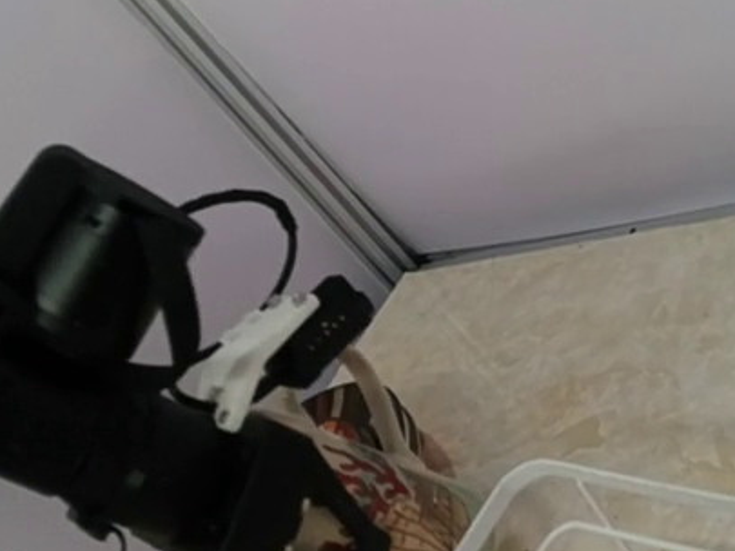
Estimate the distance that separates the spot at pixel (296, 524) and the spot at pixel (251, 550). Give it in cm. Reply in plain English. The spot at pixel (251, 550) lies at a distance from the spot at pixel (296, 524) of about 2.7 centimeters.
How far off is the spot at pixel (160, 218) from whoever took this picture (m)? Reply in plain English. The camera is separated from the spot at pixel (160, 218) by 0.325 meters.
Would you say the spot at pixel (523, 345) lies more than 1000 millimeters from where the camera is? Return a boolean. false
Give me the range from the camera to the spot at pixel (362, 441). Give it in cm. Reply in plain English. The estimated depth of the spot at pixel (362, 441) from the camera is 63.8 centimeters.
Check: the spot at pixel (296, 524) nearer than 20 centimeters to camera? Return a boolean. false
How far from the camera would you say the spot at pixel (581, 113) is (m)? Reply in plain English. Looking through the camera, the spot at pixel (581, 113) is about 0.691 meters away.
